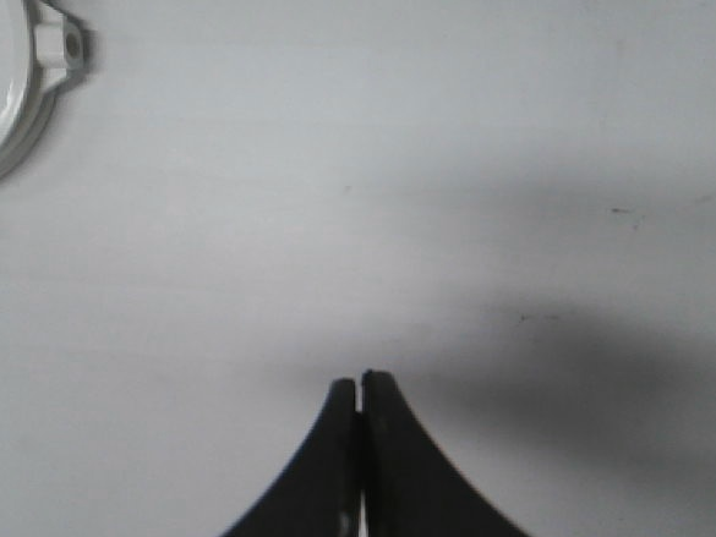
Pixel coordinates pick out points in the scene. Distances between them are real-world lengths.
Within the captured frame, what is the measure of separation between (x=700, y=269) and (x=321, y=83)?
0.550 feet

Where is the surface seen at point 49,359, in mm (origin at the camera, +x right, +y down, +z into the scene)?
(-135, 40, 268)

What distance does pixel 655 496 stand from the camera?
254mm

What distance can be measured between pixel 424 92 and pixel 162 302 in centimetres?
14.1

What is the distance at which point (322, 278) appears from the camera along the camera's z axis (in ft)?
0.830

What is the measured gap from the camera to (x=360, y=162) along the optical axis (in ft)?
0.804

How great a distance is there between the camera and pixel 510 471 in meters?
0.258

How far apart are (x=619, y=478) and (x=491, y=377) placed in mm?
68

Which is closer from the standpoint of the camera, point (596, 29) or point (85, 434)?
point (596, 29)

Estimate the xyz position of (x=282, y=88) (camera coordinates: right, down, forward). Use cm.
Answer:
(-3.1, -7.3, 24.3)

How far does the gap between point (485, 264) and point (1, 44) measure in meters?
0.218

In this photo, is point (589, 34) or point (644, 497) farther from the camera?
point (644, 497)

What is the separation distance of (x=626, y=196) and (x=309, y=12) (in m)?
0.145

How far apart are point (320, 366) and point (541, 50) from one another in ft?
0.510

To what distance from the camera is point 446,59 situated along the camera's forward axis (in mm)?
237

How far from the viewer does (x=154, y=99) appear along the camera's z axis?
0.814 ft

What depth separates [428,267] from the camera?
24.9cm

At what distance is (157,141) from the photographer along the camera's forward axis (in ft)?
0.822

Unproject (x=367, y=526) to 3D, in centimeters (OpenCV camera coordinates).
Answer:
(0.2, 4.0, 9.5)

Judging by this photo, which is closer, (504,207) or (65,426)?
(504,207)

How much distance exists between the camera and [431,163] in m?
0.243
